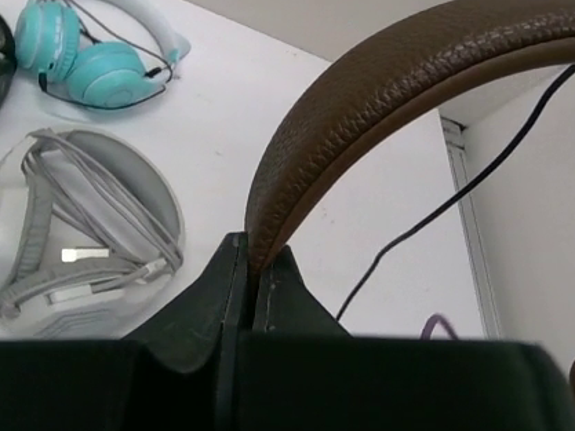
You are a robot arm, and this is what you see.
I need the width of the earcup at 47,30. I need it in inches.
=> 2.4 inches
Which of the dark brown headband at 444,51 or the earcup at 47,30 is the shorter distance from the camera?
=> The dark brown headband
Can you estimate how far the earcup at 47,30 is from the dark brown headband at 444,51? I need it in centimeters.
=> 54.1 centimeters
